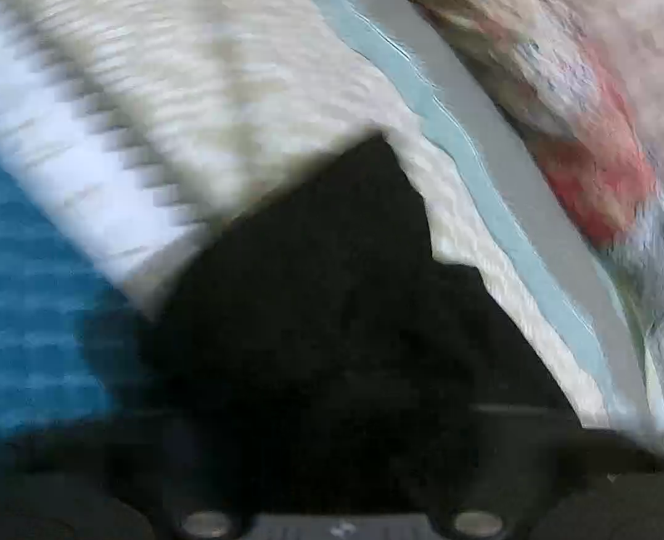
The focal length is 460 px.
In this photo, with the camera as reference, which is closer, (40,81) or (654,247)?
(40,81)

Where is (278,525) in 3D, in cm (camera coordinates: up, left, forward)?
(-3.7, 0.8, 6.0)

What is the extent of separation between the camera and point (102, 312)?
4.84 inches

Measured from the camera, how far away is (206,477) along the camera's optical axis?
0.071 m

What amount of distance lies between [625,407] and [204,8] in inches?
28.40

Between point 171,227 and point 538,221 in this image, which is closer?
point 171,227

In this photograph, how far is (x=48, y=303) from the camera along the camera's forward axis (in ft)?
0.364

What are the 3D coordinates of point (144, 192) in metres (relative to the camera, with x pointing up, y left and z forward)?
(0.027, 0.066, 0.152)

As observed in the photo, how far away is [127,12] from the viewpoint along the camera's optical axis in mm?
176

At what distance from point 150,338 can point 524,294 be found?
0.379 metres

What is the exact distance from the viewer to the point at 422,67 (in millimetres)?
452

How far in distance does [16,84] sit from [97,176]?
0.050 meters

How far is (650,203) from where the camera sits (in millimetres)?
705

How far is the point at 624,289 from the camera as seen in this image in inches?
30.70

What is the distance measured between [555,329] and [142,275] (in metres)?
0.437

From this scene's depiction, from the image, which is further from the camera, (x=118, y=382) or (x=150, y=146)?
(x=150, y=146)

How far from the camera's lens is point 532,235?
506 millimetres

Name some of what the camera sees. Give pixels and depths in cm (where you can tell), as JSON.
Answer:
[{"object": "patterned bedspread", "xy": [183, 60], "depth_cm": 19.0}, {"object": "quilt", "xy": [504, 16], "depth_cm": 53.3}, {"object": "black pants", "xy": [331, 300]}]
